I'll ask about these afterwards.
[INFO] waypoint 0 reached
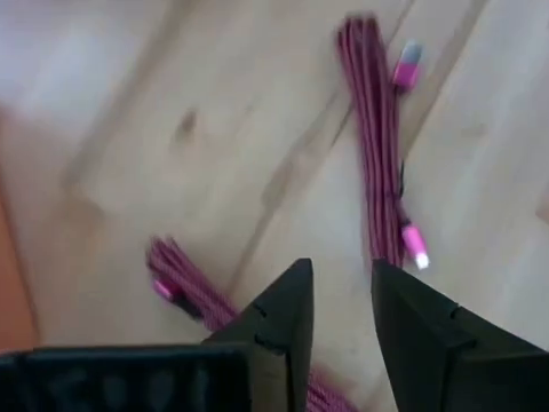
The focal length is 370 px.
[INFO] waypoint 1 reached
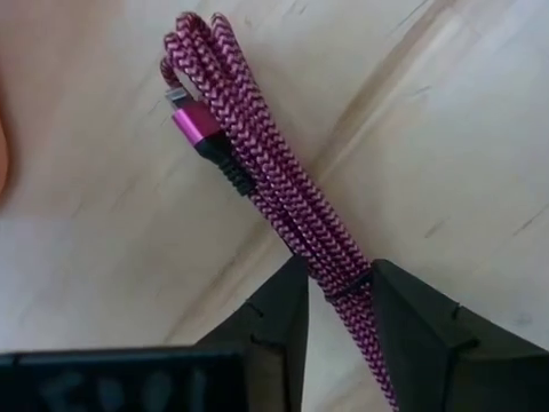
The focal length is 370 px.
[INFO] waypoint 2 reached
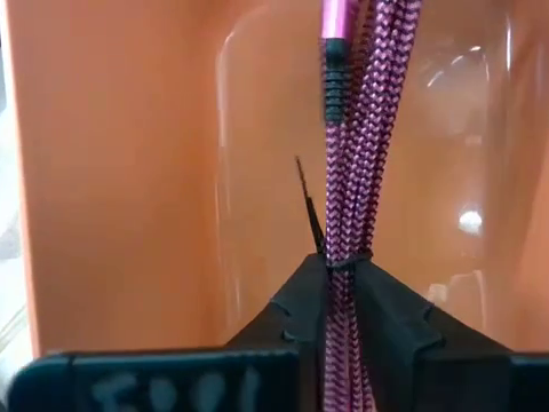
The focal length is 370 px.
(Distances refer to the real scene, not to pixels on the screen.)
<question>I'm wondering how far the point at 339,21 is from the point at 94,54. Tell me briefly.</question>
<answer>roughly 7.6 cm</answer>
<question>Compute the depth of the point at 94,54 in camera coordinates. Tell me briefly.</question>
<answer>It's about 11.9 cm away.</answer>
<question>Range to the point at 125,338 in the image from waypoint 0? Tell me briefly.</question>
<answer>I'd say 22.1 cm.</answer>
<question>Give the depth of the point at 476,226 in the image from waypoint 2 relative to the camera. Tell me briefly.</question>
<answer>Approximately 13.9 cm.</answer>
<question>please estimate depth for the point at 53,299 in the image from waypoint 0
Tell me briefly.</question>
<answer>Approximately 22.4 cm.</answer>
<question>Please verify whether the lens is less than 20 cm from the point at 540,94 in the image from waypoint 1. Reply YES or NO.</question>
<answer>YES</answer>
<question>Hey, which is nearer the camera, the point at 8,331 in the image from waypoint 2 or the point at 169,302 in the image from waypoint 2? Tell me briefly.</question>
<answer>the point at 169,302 in the image from waypoint 2</answer>
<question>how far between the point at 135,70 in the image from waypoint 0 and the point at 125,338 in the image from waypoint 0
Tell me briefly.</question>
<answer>About 16.2 cm.</answer>
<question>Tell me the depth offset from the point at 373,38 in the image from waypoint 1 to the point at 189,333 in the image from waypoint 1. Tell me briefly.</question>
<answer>It's 3.6 cm farther away.</answer>
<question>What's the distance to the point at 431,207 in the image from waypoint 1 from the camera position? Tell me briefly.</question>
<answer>Somewhere near 11.3 cm.</answer>
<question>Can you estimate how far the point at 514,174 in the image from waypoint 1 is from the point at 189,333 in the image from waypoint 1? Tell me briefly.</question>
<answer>About 12.5 cm apart.</answer>
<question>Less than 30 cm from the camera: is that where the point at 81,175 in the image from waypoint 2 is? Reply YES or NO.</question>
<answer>YES</answer>
